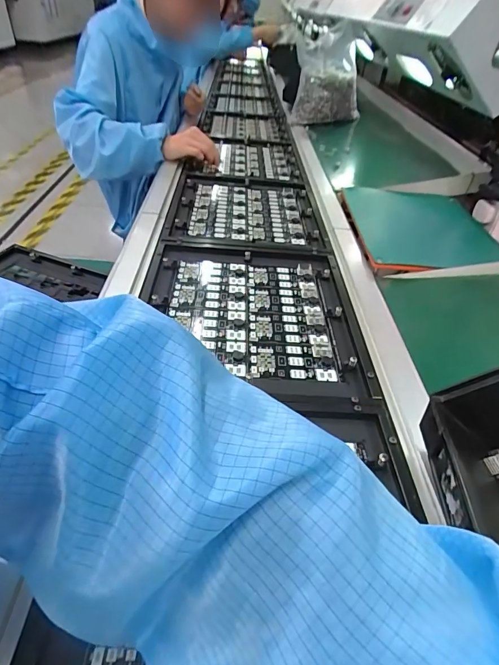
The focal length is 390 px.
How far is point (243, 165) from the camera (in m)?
0.941
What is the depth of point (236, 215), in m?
0.709
